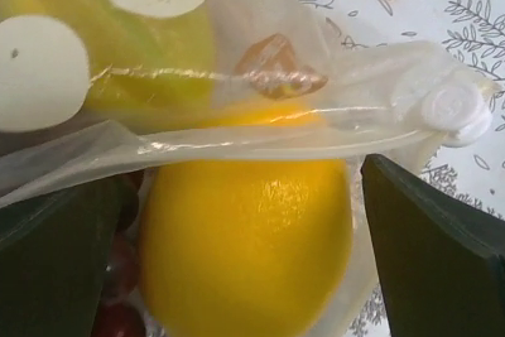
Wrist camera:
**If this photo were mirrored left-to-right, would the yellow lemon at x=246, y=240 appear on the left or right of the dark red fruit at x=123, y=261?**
Left

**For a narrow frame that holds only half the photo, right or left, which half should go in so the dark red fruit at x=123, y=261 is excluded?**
Right

